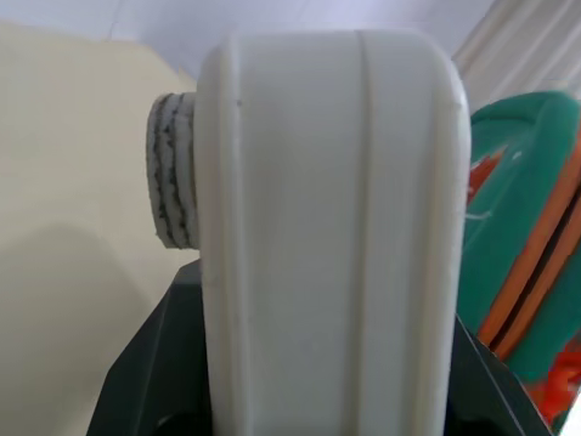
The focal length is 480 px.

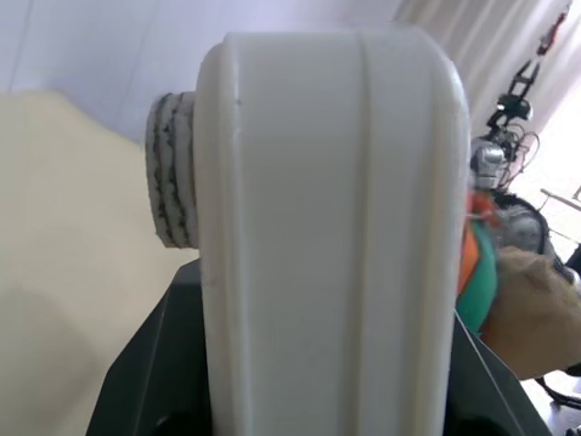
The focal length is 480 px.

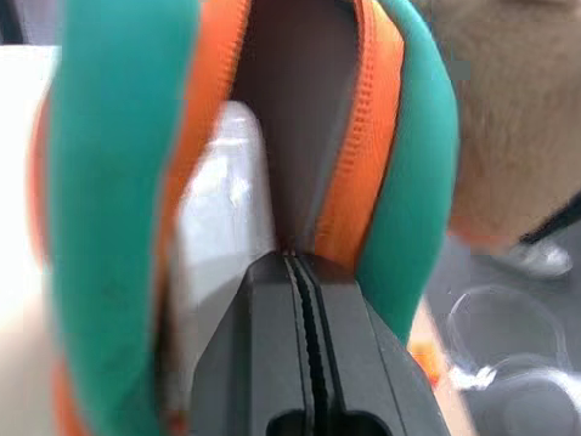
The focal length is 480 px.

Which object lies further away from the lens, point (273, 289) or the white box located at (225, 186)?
Of point (273, 289) and the white box located at (225, 186), the one farther from the camera is the white box located at (225, 186).

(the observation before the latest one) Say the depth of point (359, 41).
Seen from the camera, point (359, 41) lies at a depth of 6.2 cm.

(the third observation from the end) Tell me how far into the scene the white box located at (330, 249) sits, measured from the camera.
The white box located at (330, 249) is at a depth of 5.8 cm.

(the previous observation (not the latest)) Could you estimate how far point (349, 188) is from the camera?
Point (349, 188) sits 5.9 cm from the camera.

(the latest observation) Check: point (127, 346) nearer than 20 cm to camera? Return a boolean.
true

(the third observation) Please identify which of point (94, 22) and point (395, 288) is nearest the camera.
Comparing point (94, 22) and point (395, 288), the smaller distance from the camera belongs to point (94, 22).

